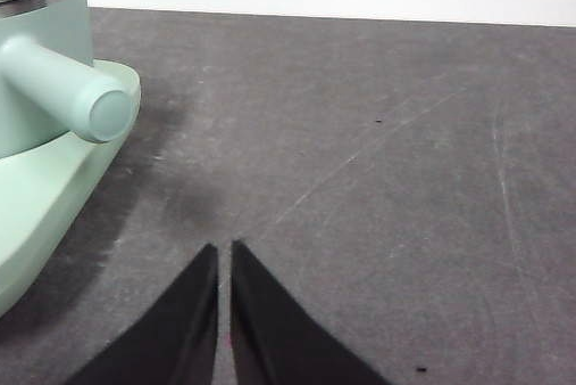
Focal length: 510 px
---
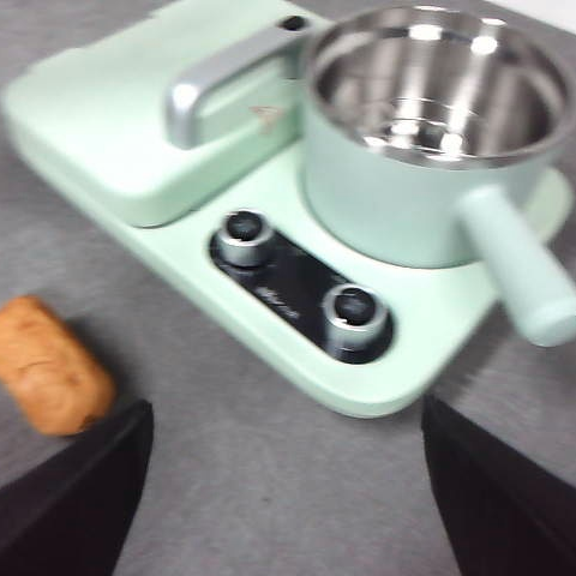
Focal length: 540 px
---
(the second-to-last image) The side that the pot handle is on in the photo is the left.
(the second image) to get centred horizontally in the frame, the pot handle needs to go left.
